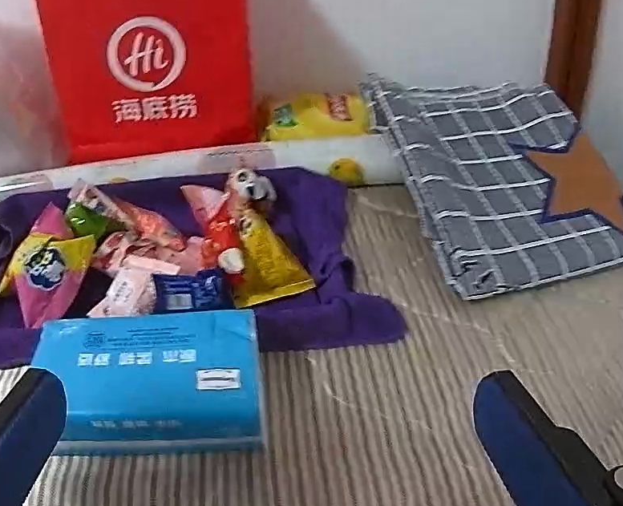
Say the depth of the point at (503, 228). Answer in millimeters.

about 453 millimetres

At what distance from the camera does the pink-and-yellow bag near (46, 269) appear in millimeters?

about 358 millimetres

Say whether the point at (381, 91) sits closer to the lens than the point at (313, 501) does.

no

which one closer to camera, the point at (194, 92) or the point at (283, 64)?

the point at (194, 92)

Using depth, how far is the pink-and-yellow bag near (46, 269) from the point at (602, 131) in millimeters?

about 716 millimetres

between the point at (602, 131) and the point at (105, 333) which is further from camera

the point at (602, 131)

